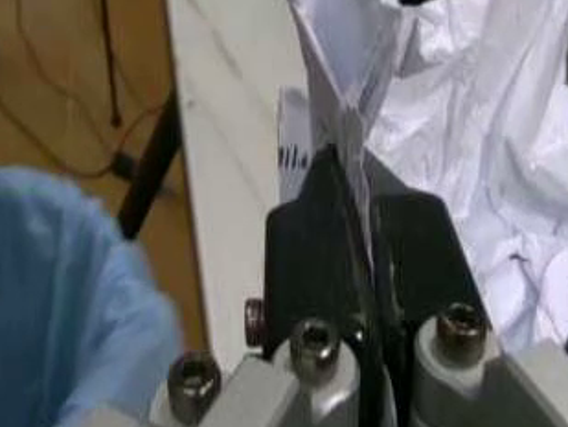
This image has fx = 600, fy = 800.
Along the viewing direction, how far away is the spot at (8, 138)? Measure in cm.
153.9 centimeters
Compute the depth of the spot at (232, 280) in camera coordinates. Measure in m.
0.468 meters
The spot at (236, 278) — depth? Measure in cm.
47.2 centimeters
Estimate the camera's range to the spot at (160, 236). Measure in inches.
62.6 inches
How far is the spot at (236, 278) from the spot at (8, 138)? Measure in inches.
50.4 inches
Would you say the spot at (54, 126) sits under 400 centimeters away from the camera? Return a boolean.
True
